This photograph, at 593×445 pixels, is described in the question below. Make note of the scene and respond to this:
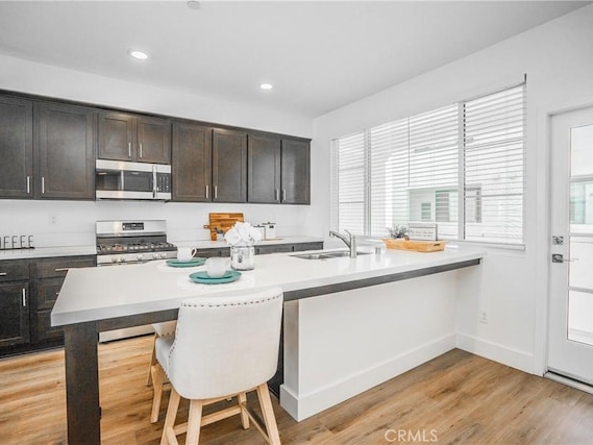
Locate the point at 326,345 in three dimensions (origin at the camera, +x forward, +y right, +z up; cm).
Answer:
(220, 20, -80)

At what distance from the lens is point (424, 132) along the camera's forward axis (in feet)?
11.8

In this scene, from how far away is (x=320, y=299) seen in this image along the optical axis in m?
2.15

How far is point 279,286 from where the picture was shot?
1.68m

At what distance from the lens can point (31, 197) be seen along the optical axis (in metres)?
3.19

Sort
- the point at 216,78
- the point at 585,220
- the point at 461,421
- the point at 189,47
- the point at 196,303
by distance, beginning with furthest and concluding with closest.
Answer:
1. the point at 216,78
2. the point at 189,47
3. the point at 585,220
4. the point at 461,421
5. the point at 196,303

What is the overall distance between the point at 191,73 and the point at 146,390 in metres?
2.99

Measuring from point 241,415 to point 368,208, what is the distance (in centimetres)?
297

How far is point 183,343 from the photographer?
51.8 inches

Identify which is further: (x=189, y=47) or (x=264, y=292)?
(x=189, y=47)

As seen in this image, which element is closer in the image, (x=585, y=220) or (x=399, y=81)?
(x=585, y=220)

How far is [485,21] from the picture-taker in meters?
2.59

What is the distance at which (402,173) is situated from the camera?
3.86m

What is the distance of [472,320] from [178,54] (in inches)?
145

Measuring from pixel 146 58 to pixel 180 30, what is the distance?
0.70m

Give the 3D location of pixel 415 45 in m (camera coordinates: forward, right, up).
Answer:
(2.94, 1.04, 1.55)

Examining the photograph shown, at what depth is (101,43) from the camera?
9.47 ft

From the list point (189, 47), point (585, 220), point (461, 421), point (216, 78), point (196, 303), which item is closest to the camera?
point (196, 303)

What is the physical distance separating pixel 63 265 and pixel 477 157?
399 centimetres

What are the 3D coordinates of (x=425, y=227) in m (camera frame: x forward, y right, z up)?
(3.15, 1.21, -0.05)

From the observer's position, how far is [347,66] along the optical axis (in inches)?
132

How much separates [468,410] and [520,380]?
72 cm

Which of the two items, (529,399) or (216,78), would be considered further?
(216,78)
